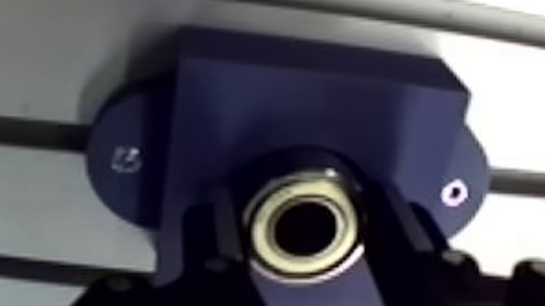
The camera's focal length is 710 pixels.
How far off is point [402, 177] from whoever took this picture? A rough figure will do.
around 7 inches
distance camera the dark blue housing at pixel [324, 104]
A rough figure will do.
around 7 inches
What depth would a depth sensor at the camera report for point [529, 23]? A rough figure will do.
around 8 inches
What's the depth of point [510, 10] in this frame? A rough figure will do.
around 8 inches
